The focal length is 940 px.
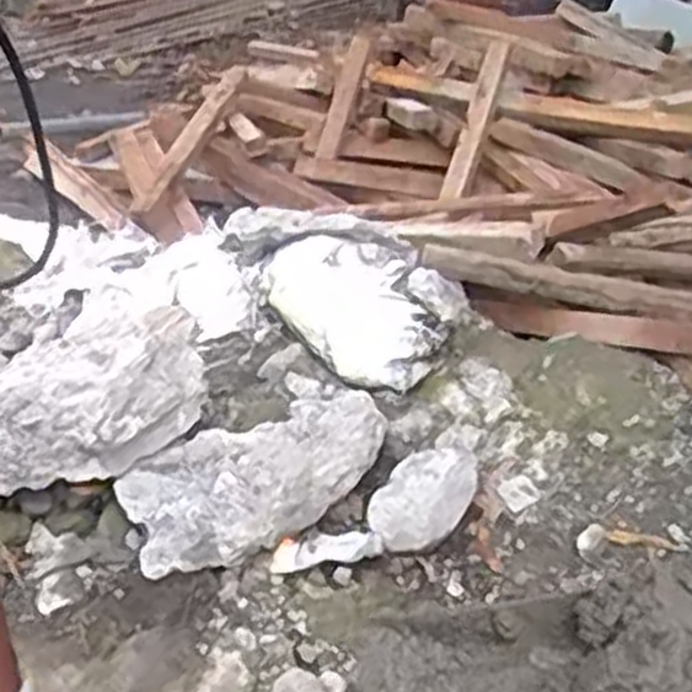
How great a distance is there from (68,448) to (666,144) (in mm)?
1407

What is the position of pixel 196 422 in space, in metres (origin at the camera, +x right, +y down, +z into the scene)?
(-0.222, 0.111, 1.406)

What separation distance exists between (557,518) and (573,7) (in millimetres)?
1740

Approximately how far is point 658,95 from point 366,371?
1191 mm

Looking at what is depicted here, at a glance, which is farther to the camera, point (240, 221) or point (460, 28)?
point (460, 28)

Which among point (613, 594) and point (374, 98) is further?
point (374, 98)

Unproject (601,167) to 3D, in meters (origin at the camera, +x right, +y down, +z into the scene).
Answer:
(0.555, -0.388, 2.033)

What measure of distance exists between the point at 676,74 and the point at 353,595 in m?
1.589

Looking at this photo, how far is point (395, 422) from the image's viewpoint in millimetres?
1477

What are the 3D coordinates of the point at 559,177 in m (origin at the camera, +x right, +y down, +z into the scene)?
(0.467, -0.370, 2.048)

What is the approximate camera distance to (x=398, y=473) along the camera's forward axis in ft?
4.276

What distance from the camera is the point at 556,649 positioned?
1.981 feet

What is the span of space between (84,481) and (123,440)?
8.2 cm

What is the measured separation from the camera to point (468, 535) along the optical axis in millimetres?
1316

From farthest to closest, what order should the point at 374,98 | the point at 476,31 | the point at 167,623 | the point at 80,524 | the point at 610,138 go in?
the point at 476,31
the point at 374,98
the point at 610,138
the point at 80,524
the point at 167,623

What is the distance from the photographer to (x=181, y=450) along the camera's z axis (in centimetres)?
134.3

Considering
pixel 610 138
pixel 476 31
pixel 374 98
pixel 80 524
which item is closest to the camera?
pixel 80 524

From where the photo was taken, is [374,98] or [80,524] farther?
[374,98]

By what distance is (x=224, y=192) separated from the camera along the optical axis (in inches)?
92.55

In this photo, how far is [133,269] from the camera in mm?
1689

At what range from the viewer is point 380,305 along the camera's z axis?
1.526m

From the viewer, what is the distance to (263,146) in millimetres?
2314

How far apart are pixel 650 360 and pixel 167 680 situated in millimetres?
912
